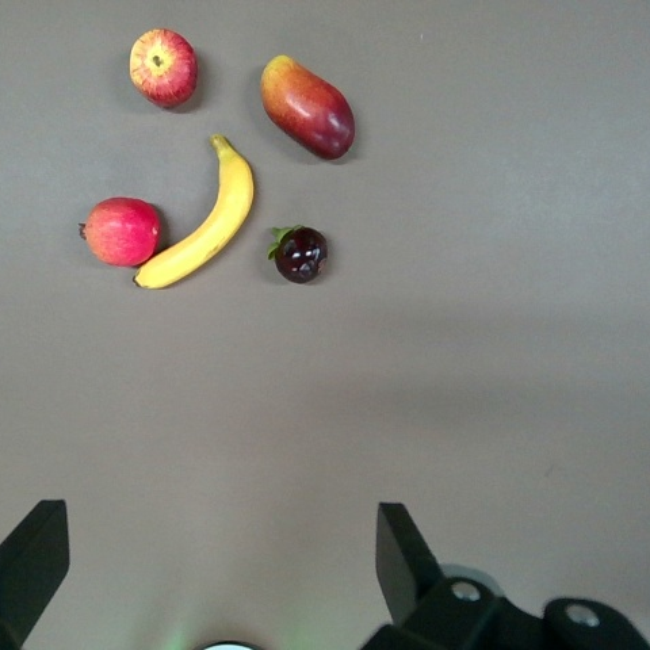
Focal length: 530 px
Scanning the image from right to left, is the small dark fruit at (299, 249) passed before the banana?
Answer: Yes
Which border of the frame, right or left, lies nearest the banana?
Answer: Left
